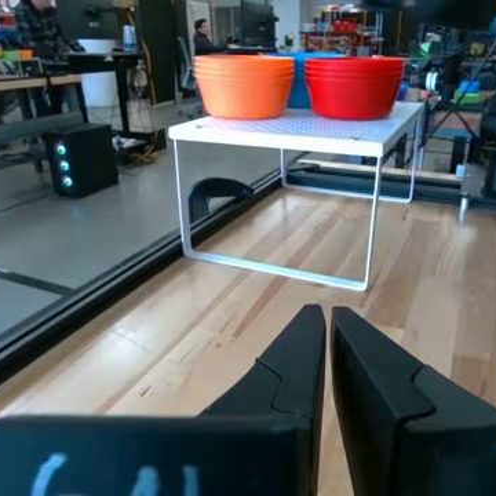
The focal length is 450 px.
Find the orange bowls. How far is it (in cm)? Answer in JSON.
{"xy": [245, 83], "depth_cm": 48.5}
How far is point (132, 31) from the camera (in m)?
3.44
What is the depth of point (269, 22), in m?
3.73
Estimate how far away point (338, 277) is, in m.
0.48
